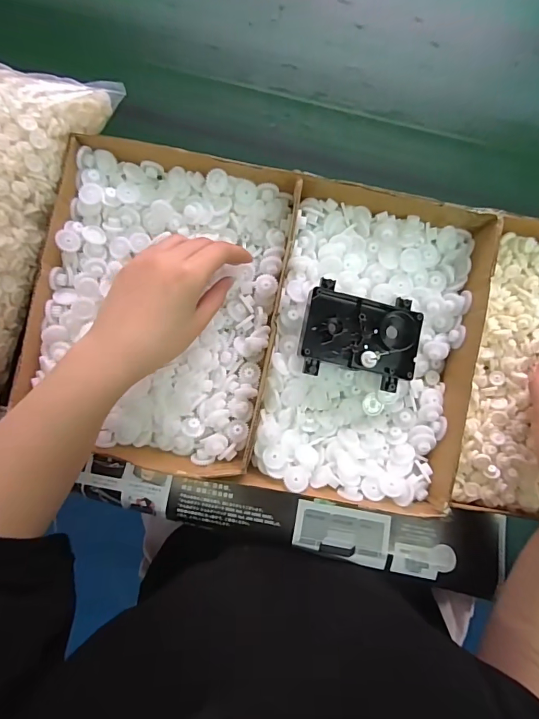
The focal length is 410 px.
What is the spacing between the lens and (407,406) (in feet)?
1.241

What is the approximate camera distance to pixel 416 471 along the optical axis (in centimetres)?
36.3

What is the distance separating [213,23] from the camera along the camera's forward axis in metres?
0.419

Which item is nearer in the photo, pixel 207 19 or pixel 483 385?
pixel 483 385

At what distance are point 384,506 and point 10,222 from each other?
0.385m

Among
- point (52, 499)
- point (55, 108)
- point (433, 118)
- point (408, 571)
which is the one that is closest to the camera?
point (52, 499)

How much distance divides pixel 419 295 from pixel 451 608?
373 mm

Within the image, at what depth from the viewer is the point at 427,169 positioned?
423mm

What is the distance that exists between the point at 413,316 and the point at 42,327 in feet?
1.058

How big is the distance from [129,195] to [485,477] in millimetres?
402

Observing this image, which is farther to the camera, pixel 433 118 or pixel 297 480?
pixel 433 118

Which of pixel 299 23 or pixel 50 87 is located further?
pixel 299 23

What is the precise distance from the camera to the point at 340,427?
14.71 inches

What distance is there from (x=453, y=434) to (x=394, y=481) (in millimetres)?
64

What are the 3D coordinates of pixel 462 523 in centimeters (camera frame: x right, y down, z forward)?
(18.6, 15.8, 39.9)

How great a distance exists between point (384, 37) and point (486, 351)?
33.2 cm

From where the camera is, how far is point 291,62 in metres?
0.414

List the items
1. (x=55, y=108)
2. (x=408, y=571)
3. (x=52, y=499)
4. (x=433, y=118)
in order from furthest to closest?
1. (x=433, y=118)
2. (x=408, y=571)
3. (x=55, y=108)
4. (x=52, y=499)

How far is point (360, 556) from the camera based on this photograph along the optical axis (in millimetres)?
381

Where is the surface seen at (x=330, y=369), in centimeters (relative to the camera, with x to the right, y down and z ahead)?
(5.5, 0.9, 37.8)

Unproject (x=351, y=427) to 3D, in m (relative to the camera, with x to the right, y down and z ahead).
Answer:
(0.075, 0.062, 0.376)

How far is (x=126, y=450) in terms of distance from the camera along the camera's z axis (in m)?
0.359

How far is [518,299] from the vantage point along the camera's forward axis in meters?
0.375
